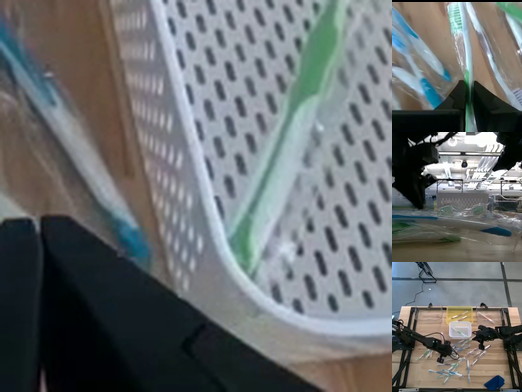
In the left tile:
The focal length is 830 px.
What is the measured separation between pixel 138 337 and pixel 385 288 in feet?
0.711

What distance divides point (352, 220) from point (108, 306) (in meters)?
0.216

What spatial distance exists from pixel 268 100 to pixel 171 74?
0.110m

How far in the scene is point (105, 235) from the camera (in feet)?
0.886

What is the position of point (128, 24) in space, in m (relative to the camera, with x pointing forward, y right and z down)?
(0.263, -0.021, -0.054)

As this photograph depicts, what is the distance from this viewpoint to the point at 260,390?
0.220 ft

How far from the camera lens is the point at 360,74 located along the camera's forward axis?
1.021ft

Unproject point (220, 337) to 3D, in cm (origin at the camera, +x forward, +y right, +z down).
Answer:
(7.5, 0.2, 1.2)

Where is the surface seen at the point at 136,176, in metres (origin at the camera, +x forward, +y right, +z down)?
(0.281, -0.020, -0.006)

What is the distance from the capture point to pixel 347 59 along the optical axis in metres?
0.312

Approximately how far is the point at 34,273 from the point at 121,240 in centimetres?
18.5

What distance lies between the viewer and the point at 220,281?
0.639ft

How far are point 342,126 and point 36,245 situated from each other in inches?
8.66

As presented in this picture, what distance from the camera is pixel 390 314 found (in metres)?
0.278

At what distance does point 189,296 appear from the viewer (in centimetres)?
23.8

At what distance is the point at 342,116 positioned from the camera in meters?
0.303

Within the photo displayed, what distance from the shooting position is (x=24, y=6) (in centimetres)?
30.0
